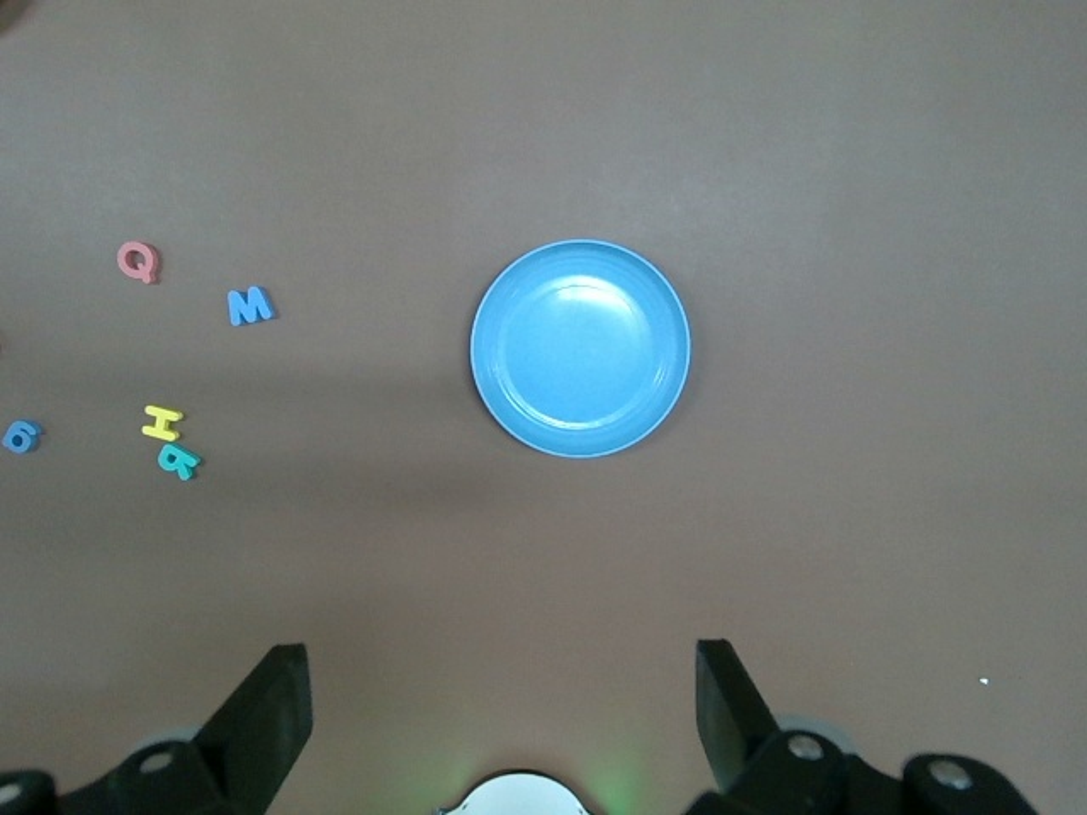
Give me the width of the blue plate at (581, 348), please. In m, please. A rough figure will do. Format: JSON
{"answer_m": 0.20}
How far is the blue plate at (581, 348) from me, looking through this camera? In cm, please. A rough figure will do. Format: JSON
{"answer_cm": 61}
